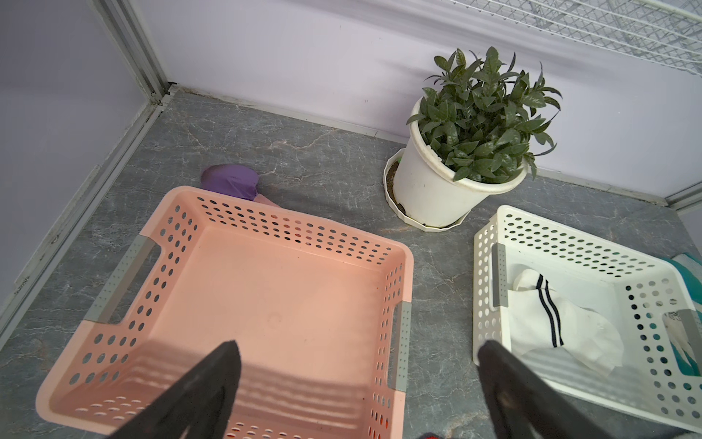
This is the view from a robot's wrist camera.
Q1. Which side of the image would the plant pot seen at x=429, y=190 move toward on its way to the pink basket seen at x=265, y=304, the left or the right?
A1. left

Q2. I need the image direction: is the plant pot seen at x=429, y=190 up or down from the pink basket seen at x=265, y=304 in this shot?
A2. up

